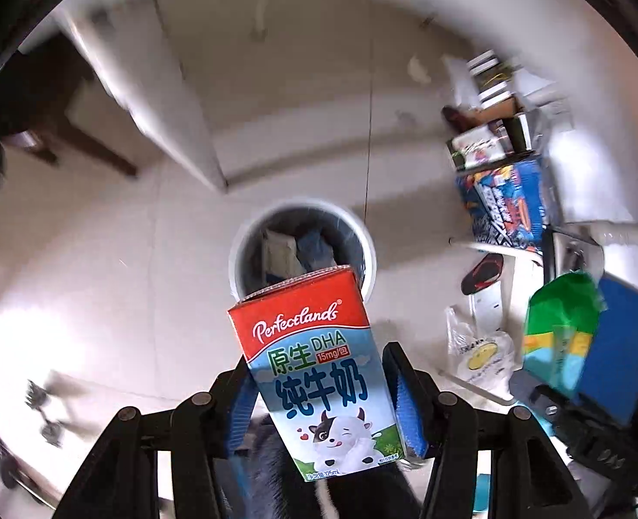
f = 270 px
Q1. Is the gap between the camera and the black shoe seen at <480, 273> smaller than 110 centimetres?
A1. Yes.

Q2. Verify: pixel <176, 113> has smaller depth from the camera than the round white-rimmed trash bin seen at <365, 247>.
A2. Yes.

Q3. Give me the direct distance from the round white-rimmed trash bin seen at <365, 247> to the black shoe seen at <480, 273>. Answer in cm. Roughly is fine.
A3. roughly 62 centimetres

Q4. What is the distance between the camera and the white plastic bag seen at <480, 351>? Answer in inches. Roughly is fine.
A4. 29 inches.

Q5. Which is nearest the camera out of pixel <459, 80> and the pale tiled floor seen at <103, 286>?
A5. the pale tiled floor seen at <103, 286>

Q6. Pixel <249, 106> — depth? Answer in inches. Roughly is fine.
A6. Approximately 25 inches.

